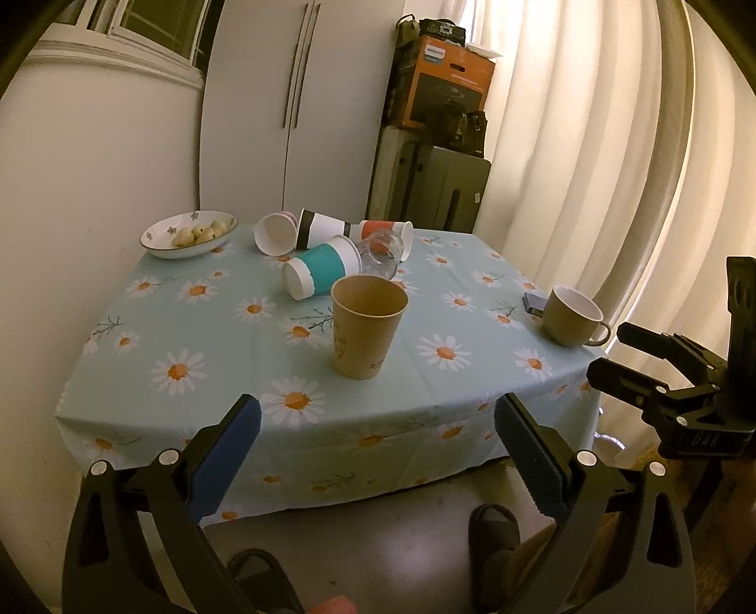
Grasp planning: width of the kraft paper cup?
2.3 in
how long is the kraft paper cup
4.1 in
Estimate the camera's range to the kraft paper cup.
9.6 in
